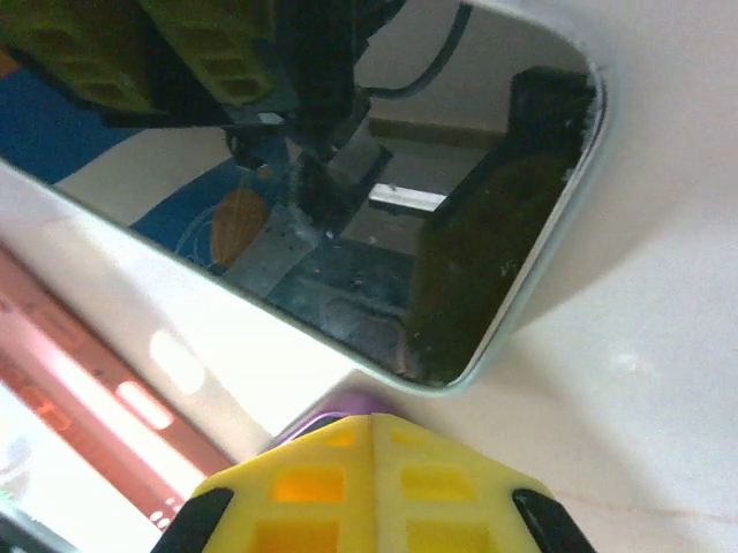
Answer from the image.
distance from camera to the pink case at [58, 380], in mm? 193 millimeters
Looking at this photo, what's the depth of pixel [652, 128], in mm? 67 millimeters
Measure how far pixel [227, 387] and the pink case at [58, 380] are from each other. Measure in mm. 102 millimeters
